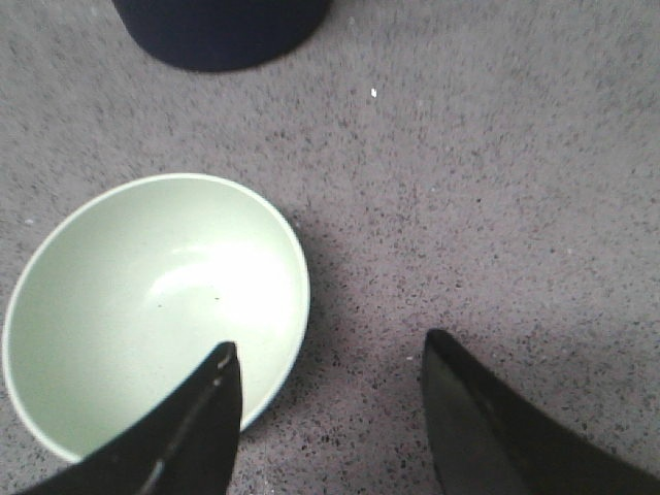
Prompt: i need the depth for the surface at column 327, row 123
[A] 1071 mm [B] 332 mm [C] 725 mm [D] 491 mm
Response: [B]

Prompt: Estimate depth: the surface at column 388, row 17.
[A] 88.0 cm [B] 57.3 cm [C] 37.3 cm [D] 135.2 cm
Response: [C]

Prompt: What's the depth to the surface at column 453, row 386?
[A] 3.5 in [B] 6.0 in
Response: [A]

